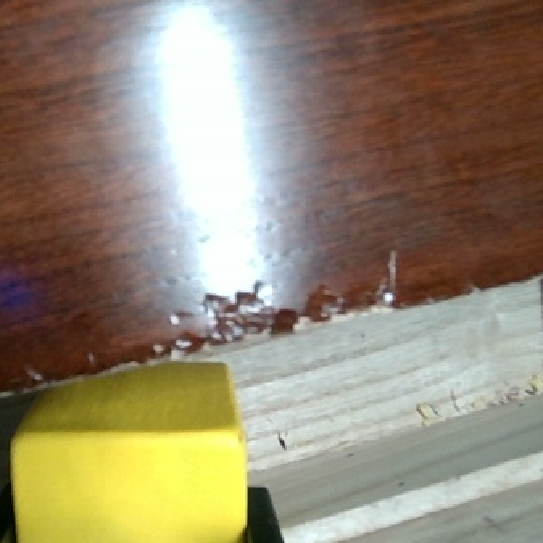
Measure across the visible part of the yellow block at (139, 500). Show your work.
True size ≈ 4.8 cm
Endpoints: (15, 500), (245, 500)
Size in pixels = 245 - 15 = 230 px
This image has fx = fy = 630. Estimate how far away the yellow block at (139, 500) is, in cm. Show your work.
Distance from the camera = focal length · true size / size in pixels = 630 · 4.8 / 230 = 13.1 cm
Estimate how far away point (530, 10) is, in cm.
12.3
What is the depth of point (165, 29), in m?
0.108
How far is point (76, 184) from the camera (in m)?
0.106
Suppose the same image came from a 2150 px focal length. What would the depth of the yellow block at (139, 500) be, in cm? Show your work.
Distance from the camera = focal length · true size / size in pixels = 2150 · 4.8 / 230 = 44.9 cm
